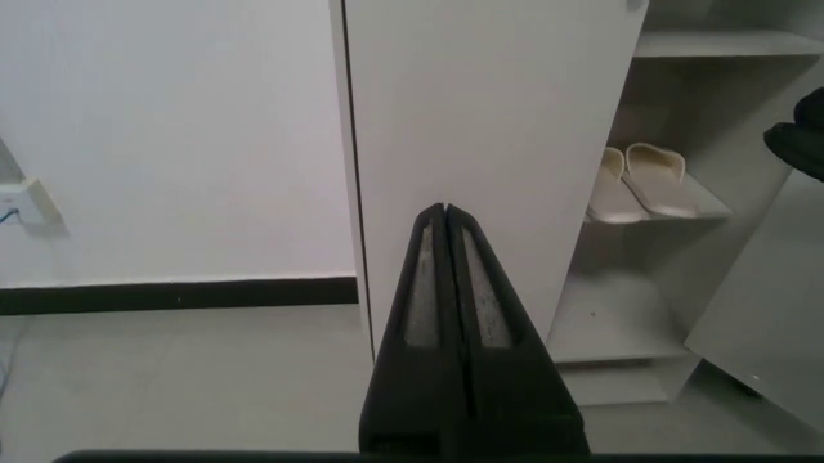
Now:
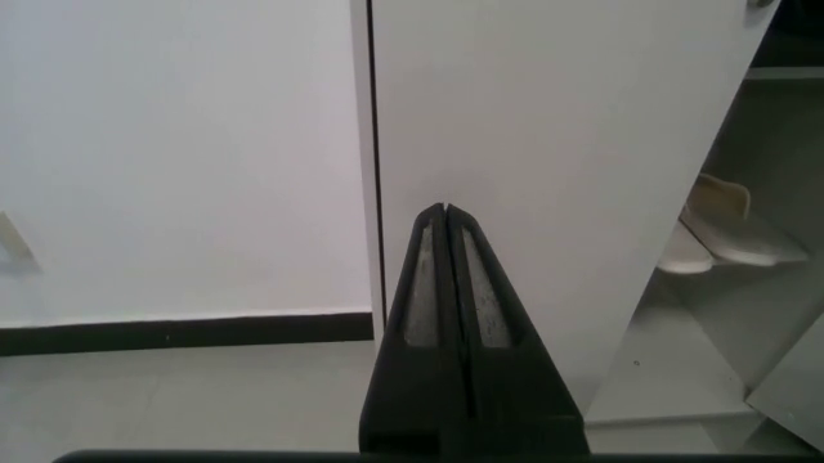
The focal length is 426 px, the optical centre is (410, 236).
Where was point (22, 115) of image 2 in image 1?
[58, 93]
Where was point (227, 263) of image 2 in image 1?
[232, 228]
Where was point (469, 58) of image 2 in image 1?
[415, 33]
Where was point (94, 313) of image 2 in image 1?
[114, 275]
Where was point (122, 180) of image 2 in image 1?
[142, 152]
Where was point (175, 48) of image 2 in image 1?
[189, 35]
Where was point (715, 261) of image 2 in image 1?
[647, 215]
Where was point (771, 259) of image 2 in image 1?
[695, 213]
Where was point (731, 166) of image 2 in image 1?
[675, 139]
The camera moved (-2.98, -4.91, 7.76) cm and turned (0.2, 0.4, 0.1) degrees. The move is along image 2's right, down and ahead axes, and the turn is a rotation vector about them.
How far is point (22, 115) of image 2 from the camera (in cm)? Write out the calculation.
Match in image 1: (58, 93)
Lens distortion: small
With the camera's turn undone = (58, 93) rotated by (-0.2, -0.4, -0.1) degrees = (53, 94)
Parallax in x = 53 - 22 = 31 px
Pixels from centre = 53 - 410 = -357 px
Depth = (focal length × move right - pixels from centre × move ahead) / parallax = (426 × (-2.98) - (-357) × 7.76) / 31 = (-1269.48 - (-2770.32)) / 31 = 1500.84 / 31 = 48.4 cm
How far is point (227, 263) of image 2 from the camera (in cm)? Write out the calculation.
Match in image 1: (232, 228)
Lens distortion: small
With the camera's turn undone = (232, 228) rotated by (-0.2, -0.4, -0.1) degrees = (228, 230)
Parallax in y = 230 - 263 = -33 px
Pixels from centre = 230 - 236 = -6 px
Depth = (focal length × move down - pixels from centre × move ahead) / parallax = (426 × (-4.91) - (-6) × 7.76) / (-33) = (-2091.66 - (-46.56)) / (-33) = -2045.1 / (-33) = 62.0 cm
